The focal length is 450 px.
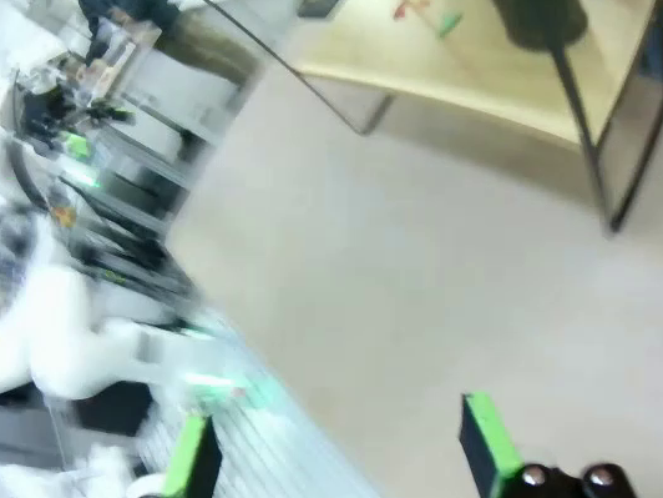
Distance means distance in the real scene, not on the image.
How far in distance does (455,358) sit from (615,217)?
0.752 feet

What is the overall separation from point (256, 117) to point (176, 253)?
0.34m

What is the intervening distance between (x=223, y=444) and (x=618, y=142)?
0.86m

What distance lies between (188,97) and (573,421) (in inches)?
126.48

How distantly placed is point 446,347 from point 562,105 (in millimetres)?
283

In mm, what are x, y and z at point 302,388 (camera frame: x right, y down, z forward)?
(-40, 189, 588)

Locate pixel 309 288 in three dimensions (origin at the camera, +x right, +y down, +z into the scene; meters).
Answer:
(-0.031, 0.057, 0.644)

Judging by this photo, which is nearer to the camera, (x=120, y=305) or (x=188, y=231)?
(x=188, y=231)

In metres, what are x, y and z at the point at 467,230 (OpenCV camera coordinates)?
(0.160, -0.023, 0.513)

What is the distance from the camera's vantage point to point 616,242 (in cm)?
39.2

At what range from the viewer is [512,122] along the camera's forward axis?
1.116ft

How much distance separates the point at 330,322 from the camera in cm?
59.7

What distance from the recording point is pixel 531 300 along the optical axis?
433 mm

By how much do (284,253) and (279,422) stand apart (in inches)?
12.40

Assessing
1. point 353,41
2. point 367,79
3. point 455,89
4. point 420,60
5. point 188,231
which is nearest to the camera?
point 455,89

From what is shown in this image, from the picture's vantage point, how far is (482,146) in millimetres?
539

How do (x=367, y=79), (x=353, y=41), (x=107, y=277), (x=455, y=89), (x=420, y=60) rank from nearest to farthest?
(x=455, y=89) < (x=420, y=60) < (x=367, y=79) < (x=353, y=41) < (x=107, y=277)

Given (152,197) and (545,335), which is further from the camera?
(152,197)

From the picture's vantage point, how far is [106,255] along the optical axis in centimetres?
207.1

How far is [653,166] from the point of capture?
0.39 metres

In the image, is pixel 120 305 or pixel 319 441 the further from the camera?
pixel 120 305

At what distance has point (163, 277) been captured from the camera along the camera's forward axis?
2.29 m

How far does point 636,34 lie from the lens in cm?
28.0
